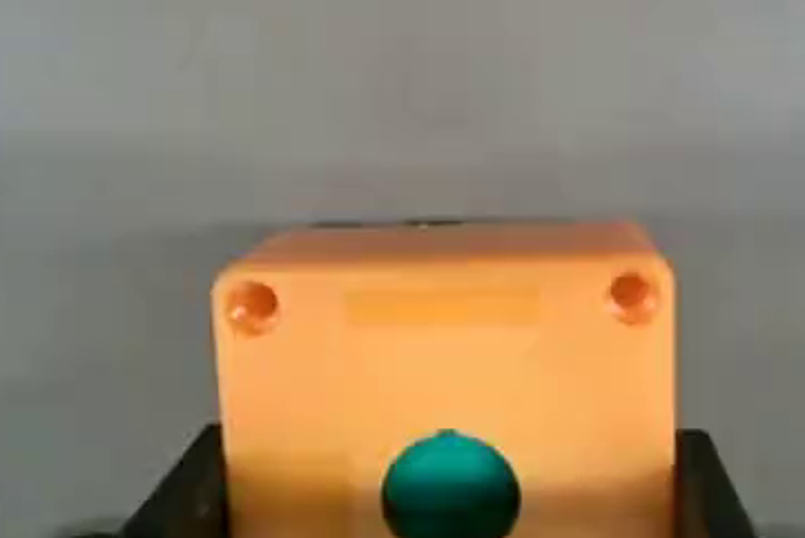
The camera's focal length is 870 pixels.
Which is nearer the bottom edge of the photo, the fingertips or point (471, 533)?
point (471, 533)
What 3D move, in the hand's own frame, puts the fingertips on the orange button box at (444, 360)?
0.1 centimetres to the left, 2.3 centimetres up, 1.6 centimetres back
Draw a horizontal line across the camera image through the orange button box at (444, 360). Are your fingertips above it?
no
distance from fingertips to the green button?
1.6 centimetres
